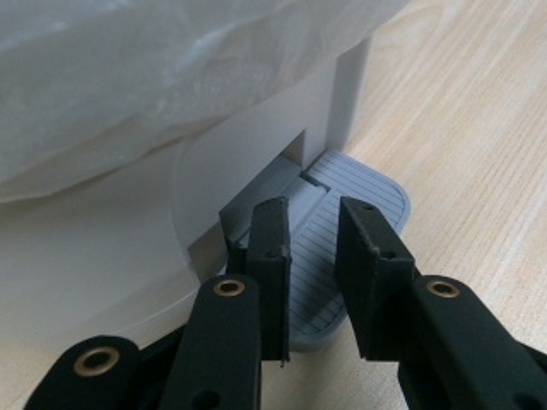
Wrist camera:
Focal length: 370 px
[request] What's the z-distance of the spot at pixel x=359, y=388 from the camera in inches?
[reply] 4.0
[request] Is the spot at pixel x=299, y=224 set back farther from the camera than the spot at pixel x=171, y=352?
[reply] Yep
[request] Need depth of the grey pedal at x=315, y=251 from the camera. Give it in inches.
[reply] 4.0
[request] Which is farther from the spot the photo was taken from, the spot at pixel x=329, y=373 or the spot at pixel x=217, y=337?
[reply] spot at pixel x=329, y=373
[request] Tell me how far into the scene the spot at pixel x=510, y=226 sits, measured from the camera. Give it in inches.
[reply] 5.1
